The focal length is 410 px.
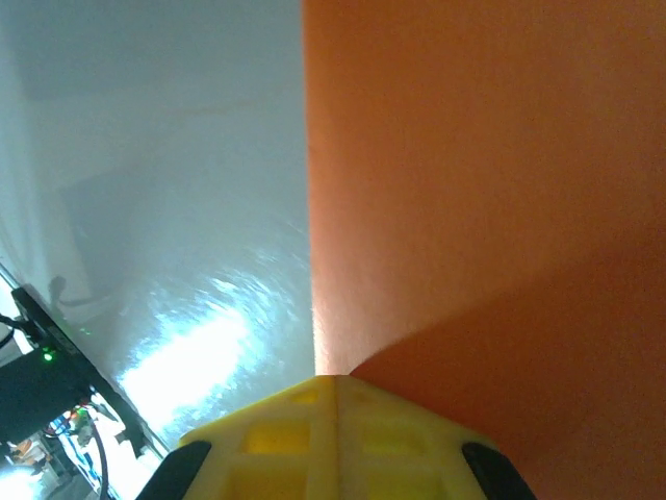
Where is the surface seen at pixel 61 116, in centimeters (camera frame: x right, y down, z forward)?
(-9.9, -4.9, 14.8)

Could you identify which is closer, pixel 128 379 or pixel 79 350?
pixel 128 379

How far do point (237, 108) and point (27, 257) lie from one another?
0.316 meters

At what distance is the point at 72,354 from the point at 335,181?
0.359m

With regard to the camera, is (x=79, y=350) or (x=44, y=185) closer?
(x=44, y=185)

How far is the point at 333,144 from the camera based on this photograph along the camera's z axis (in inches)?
2.92

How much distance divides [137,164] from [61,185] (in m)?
0.085

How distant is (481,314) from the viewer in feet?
0.228

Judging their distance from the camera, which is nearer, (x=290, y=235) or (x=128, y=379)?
(x=290, y=235)

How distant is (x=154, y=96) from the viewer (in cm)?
10.4

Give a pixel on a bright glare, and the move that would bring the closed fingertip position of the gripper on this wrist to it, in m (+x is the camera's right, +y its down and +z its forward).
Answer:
[198,343], offset (-0.054, 0.003, 0.067)

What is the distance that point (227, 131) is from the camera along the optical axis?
0.092 meters

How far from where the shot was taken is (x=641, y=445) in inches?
2.41

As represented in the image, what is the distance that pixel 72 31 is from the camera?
117 millimetres

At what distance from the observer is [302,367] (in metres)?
0.117

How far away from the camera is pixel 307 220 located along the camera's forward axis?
0.288ft

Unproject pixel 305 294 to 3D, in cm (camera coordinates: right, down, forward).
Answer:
(-0.6, 1.1, 10.0)

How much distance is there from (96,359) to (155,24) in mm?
299
